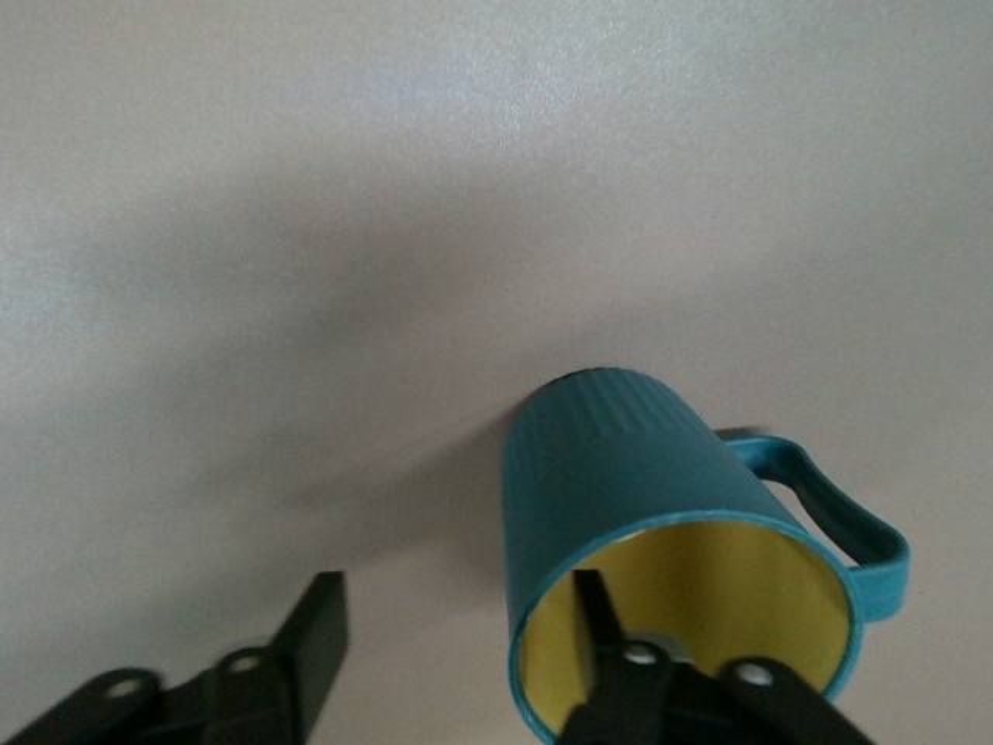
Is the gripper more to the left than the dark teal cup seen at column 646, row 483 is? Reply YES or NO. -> YES
